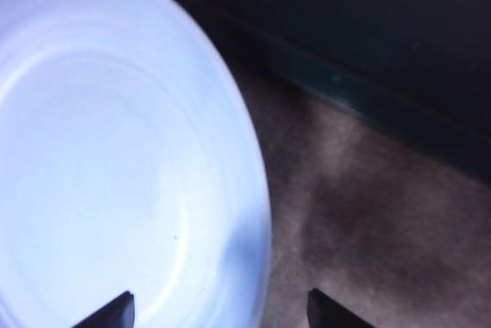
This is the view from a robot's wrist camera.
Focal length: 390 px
the plate near (91, 174) side relative to gripper (left/right): left
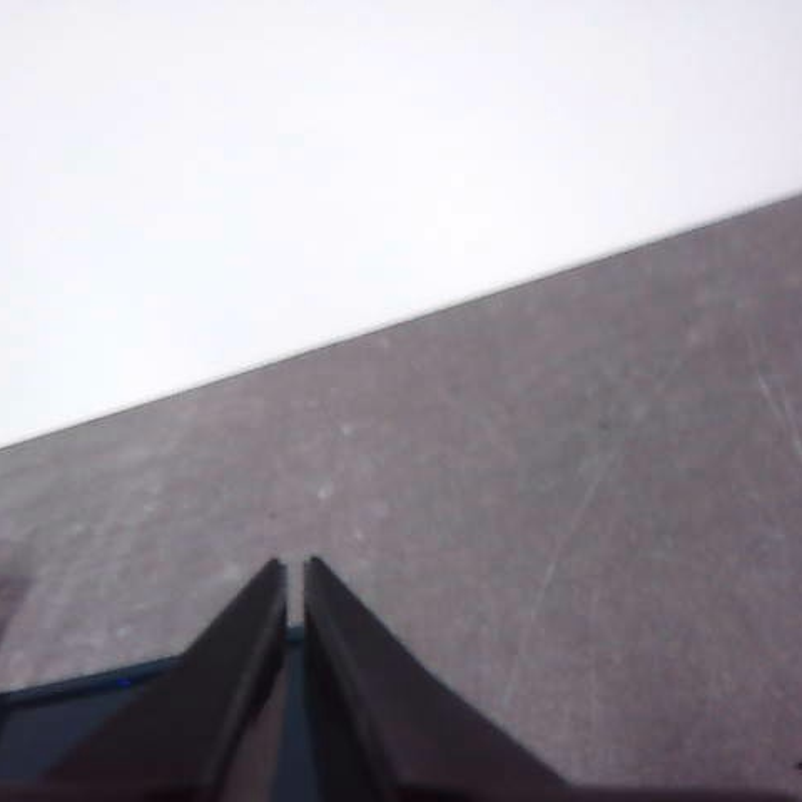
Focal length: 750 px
the black tray near (45, 736) side relative to gripper (left/right): left
